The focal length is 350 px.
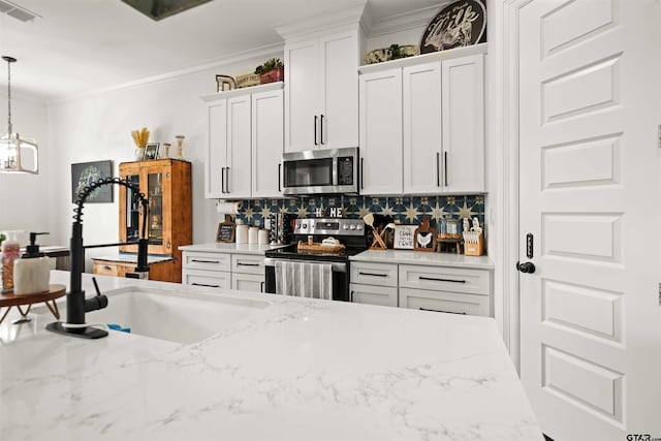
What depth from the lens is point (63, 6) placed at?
2.82 meters

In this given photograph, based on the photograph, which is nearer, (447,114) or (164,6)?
(164,6)

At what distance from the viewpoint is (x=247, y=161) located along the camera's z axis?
3344 millimetres

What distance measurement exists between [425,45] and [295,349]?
2.74 meters

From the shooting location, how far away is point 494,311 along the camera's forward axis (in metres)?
2.17

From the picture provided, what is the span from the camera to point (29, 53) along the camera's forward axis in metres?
3.61

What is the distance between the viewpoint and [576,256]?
5.40 feet

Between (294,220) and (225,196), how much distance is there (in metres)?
0.73

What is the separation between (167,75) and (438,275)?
3920mm

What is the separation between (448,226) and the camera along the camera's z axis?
9.15ft

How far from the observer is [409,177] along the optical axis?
8.79ft

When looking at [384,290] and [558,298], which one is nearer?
[558,298]

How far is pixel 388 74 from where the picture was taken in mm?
2723

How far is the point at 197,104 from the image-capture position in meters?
4.05

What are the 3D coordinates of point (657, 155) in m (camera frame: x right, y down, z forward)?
(1.27, -0.25, 1.34)

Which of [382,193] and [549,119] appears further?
[382,193]

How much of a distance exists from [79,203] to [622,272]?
2.00m

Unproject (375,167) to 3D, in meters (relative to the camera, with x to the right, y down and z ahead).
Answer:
(0.36, -0.43, 2.79)

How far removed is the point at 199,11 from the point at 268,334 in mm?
2998

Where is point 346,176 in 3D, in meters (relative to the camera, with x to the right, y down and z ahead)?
(0.13, -0.36, 2.82)

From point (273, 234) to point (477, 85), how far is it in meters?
2.21

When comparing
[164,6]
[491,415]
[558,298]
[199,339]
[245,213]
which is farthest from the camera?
[245,213]

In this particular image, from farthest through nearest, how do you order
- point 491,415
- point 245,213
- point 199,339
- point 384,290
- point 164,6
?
1. point 245,213
2. point 384,290
3. point 199,339
4. point 164,6
5. point 491,415
